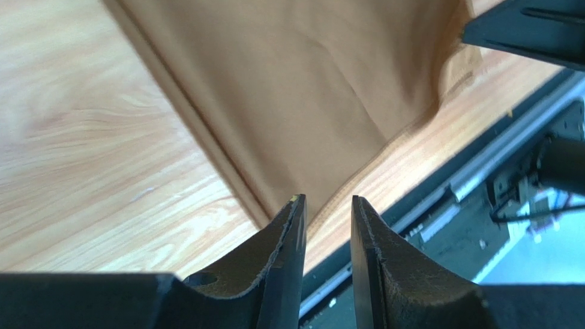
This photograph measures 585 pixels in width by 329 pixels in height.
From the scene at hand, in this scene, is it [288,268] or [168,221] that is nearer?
[288,268]

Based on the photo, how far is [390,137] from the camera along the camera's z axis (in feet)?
1.003

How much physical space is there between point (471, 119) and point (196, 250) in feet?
0.896

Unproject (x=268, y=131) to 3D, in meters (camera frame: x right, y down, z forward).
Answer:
(-0.015, -0.021, 0.250)

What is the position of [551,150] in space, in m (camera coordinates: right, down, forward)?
(0.287, -0.015, 0.404)

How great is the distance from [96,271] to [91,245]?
0.015 metres

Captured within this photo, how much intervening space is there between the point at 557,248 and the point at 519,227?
13.5 centimetres

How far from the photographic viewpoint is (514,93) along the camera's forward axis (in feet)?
1.264

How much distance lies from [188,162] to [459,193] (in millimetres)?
267

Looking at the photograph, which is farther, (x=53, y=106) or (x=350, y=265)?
(x=350, y=265)

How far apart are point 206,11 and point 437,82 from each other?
200mm

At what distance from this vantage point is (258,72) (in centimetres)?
23.7

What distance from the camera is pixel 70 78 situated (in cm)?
19.1

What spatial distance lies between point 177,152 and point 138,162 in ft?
0.066

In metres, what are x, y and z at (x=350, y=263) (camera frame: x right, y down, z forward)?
(0.048, 0.082, 0.320)

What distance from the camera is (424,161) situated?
335 millimetres

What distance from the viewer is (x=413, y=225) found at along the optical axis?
1.147ft

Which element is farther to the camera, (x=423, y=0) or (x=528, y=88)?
(x=528, y=88)

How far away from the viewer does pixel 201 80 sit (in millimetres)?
221

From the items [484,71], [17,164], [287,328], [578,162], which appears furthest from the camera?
[578,162]

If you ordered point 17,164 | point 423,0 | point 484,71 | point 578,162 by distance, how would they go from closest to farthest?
1. point 17,164
2. point 423,0
3. point 484,71
4. point 578,162

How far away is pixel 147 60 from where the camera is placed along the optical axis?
205 mm

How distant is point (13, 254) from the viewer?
0.197 m
